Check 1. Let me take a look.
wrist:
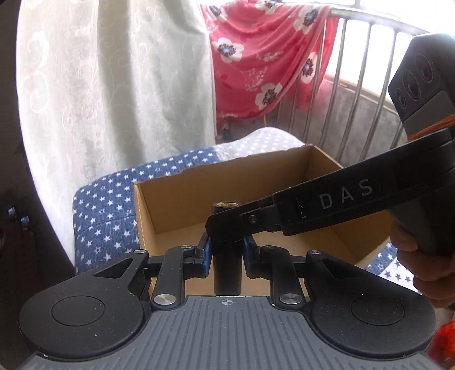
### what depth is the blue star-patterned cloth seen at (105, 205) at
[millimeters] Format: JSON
{"answer_mm": 360}

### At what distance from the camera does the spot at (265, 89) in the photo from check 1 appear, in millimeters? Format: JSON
{"answer_mm": 1225}

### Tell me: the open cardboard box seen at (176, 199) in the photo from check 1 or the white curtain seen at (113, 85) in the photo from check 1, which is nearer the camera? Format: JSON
{"answer": "open cardboard box"}

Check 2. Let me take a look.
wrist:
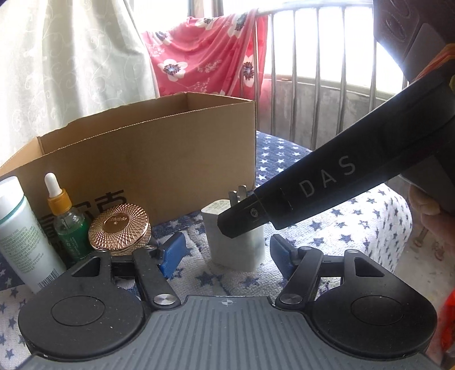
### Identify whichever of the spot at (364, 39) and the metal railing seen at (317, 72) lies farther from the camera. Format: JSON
{"answer": "metal railing seen at (317, 72)"}

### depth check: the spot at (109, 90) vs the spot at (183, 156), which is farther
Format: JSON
{"answer": "spot at (109, 90)"}

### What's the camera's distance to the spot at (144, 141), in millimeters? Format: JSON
{"answer_mm": 164}

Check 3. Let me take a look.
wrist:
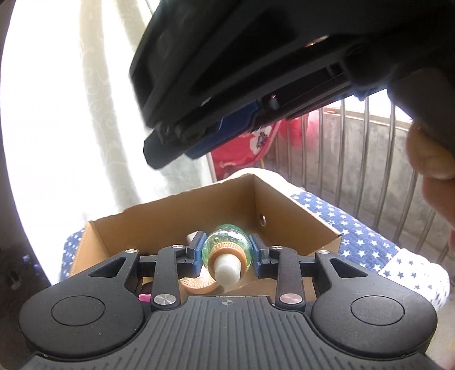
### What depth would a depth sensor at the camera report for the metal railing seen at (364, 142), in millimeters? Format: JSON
{"answer_mm": 885}

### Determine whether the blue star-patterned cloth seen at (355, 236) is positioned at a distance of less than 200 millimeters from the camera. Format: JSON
{"answer": false}

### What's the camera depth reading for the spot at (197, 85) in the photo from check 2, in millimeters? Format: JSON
{"answer_mm": 1281}

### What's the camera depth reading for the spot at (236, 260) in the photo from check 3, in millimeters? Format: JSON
{"answer_mm": 112}

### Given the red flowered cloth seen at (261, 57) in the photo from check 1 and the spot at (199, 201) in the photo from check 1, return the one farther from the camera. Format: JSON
{"answer": "red flowered cloth seen at (261, 57) in the photo from check 1"}

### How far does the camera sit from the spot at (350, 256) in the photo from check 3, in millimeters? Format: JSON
{"answer_mm": 313}

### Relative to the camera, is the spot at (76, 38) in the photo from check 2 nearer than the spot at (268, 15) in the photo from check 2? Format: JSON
{"answer": true}

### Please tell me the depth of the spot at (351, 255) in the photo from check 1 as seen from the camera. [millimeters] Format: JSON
{"answer_mm": 294}

